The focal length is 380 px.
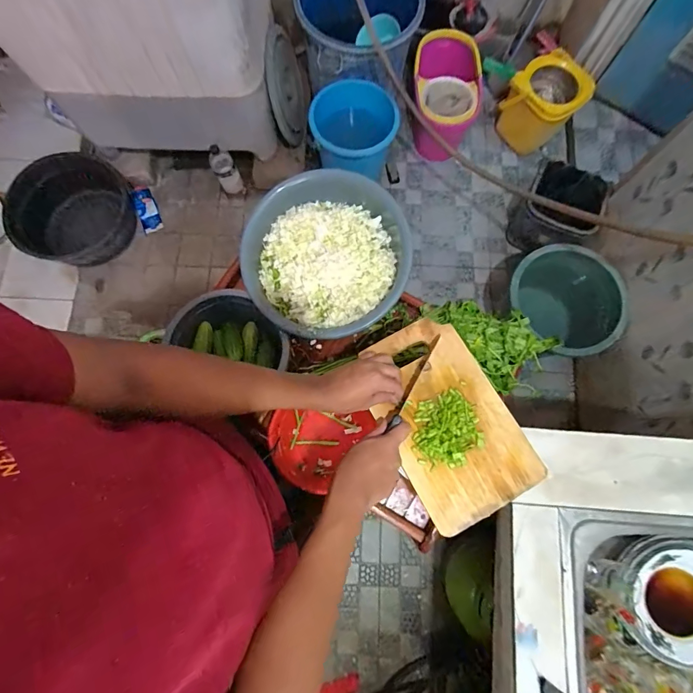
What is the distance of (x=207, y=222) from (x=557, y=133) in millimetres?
1425

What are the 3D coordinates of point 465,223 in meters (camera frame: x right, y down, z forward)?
(0.470, -0.484, 1.513)

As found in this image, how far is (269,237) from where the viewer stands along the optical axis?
0.740m

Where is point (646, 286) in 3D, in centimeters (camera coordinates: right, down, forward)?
(81.7, -16.3, 104.1)

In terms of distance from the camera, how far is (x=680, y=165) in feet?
3.363

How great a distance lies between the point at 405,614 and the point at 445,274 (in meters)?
1.162

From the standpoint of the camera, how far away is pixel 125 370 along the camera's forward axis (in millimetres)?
354

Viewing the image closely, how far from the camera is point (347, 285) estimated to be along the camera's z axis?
28.00 inches

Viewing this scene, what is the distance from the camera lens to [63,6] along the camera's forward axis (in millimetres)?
950

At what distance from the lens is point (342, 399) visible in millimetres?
521

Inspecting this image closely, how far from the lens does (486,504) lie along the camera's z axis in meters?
0.542

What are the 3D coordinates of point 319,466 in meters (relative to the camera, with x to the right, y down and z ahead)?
(-0.051, 0.229, 0.731)

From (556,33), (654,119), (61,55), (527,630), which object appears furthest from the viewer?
(556,33)

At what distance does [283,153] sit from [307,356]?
3.499 ft

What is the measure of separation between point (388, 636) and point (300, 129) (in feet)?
5.804

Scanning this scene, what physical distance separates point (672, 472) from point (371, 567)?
0.899 metres

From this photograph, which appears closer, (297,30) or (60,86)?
(60,86)

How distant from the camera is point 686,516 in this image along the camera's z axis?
0.665 meters

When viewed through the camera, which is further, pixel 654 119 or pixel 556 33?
pixel 556 33

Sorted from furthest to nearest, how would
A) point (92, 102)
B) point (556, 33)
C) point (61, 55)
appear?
point (556, 33), point (92, 102), point (61, 55)

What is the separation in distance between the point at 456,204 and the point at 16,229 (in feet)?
5.411

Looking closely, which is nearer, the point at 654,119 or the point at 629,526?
the point at 629,526

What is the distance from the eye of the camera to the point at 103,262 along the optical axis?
4.891 ft
